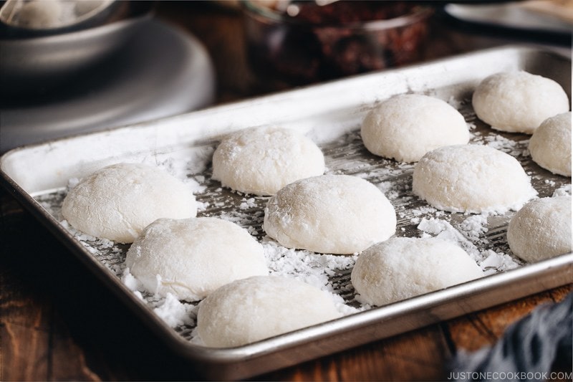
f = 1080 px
The photo places the dusted mochi ball seen at (261, 310) at a depth of 40.8 cm.
From where the picture was taken, the mochi dough ball seen at (194, 256) is about 44.8 cm away.
Point (493, 289) sits 41.1 cm from the camera.
